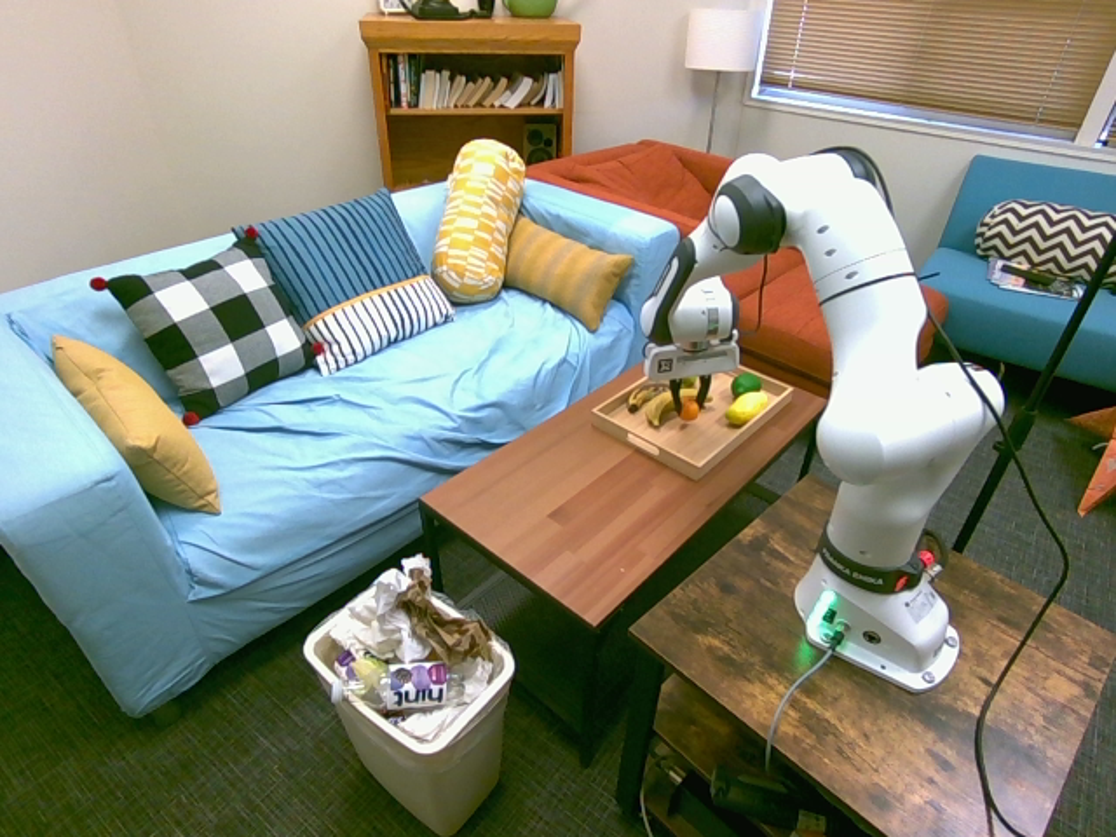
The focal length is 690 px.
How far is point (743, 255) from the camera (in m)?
1.077
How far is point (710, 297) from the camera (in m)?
1.269
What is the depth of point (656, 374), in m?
1.442
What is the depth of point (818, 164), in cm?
88.3
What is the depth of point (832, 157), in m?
0.892
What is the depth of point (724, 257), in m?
1.090
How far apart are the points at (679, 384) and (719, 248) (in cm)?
43.3
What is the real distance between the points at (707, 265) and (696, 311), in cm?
15.4
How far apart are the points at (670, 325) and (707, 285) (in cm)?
12.0
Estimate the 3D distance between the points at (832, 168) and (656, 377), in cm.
62.7
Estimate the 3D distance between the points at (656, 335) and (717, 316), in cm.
11.6
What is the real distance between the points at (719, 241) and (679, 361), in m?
0.391
